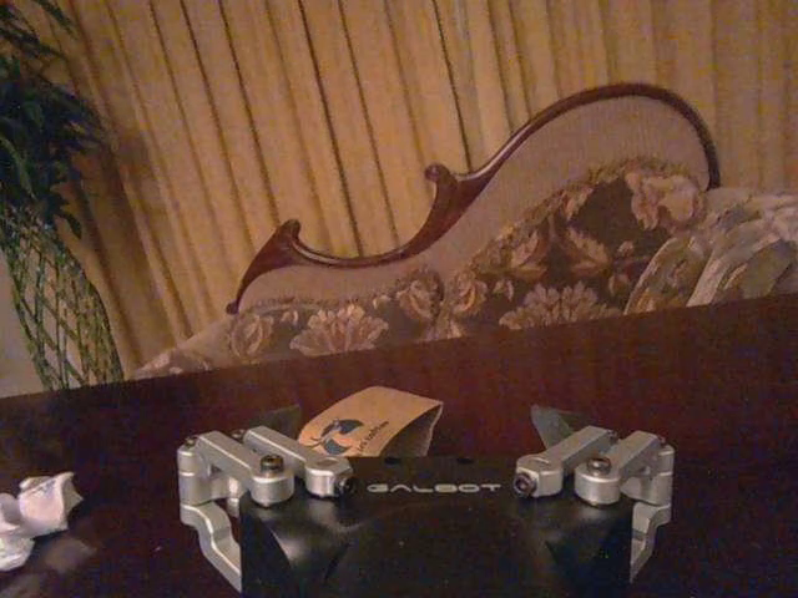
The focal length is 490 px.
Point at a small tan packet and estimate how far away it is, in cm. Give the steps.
Position in the image: (380, 420)
Opposite edges: (309, 421), (435, 421)
Span in the image = 435 - 309 = 126 px
True span ≈ 7.4 cm
Distance = focal length · true span / span in the image = 490 · 7.4 / 126 = 28.8 cm
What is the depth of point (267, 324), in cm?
155.9
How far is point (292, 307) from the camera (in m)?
1.579
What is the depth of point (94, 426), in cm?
48.1
